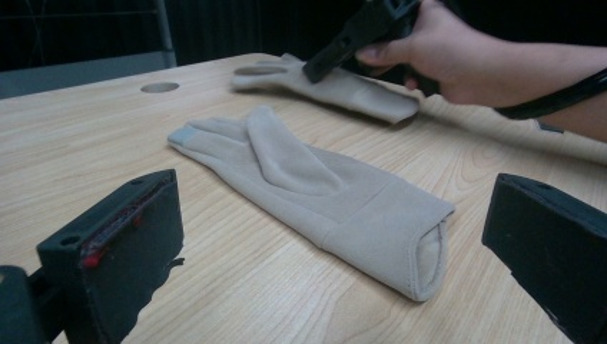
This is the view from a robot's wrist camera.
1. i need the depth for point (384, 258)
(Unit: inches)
Roughly 6.9 inches.
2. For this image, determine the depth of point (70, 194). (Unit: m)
Maybe 0.218 metres.
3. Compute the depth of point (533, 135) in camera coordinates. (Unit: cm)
About 31.9 centimetres.
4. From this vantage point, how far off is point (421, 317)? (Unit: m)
Somewhere near 0.145 metres.
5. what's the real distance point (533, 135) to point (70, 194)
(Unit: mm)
That's roughly 418 millimetres.
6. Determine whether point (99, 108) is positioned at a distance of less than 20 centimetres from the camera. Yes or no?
No
